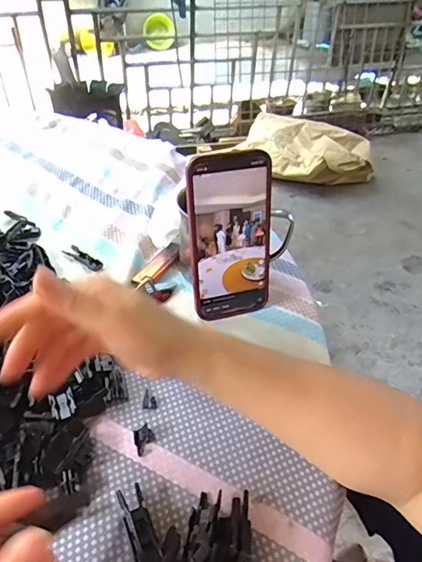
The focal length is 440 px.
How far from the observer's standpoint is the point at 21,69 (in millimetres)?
2267

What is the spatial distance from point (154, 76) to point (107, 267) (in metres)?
2.479

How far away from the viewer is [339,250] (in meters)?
1.956

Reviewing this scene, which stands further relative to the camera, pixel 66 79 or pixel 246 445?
pixel 66 79

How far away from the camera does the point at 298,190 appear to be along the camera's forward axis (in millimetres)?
2281

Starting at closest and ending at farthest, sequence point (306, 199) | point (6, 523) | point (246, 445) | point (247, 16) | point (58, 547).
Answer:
point (6, 523) < point (58, 547) < point (246, 445) < point (306, 199) < point (247, 16)

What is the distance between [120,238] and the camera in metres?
0.538

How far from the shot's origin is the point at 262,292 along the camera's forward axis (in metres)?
0.450

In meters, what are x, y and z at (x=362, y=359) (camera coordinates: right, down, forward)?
(0.506, 0.263, 1.484)

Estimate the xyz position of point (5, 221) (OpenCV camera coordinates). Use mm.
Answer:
(-256, -74, 556)

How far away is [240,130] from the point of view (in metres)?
2.779

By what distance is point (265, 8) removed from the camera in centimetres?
247.3

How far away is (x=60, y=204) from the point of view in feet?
1.953

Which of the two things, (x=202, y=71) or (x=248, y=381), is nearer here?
(x=248, y=381)

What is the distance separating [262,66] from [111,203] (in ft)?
7.961

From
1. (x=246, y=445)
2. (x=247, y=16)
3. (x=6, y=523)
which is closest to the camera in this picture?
(x=6, y=523)

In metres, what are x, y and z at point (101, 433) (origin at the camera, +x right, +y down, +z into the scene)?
(-0.084, 0.118, 0.343)

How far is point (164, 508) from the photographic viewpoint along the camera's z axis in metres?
0.305

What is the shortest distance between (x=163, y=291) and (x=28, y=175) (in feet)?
1.078

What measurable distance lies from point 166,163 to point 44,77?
1.984 metres

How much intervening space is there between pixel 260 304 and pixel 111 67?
253.7 centimetres

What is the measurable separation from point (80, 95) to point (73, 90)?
1.64 inches
